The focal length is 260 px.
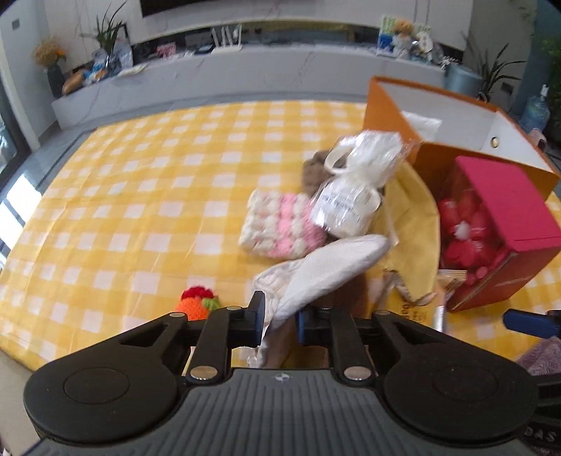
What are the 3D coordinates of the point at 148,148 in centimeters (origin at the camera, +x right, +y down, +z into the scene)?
(-25.5, -16.4, 43.5)

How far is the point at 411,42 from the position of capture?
1.27m

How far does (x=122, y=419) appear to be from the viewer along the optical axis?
0.04 metres

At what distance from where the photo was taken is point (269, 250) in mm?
259

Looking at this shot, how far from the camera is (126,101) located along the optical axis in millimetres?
1529

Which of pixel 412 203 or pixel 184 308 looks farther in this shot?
pixel 412 203

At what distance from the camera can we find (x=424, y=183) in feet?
0.86

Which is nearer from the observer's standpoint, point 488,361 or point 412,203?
point 488,361

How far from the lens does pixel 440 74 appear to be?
1308 millimetres

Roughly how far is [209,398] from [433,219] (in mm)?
265

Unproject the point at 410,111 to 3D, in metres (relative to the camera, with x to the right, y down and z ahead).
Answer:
(0.224, -0.214, 0.383)

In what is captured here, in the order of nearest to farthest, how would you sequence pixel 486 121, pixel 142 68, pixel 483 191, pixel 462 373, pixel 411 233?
1. pixel 462 373
2. pixel 483 191
3. pixel 411 233
4. pixel 486 121
5. pixel 142 68

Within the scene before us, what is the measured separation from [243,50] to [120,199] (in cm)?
149.4

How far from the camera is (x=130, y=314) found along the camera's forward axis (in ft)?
0.78

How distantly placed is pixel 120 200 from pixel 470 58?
7.817 ft

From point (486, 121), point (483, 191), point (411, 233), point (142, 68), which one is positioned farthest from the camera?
point (142, 68)

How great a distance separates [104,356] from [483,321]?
0.33 meters

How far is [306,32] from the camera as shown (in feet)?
4.70

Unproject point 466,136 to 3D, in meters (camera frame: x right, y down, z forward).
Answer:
(0.377, -0.198, 0.408)

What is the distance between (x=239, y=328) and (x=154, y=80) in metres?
1.94

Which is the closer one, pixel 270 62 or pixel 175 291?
pixel 175 291

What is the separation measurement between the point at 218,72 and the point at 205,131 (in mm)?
1330

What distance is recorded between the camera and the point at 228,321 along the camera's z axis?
0.09 m
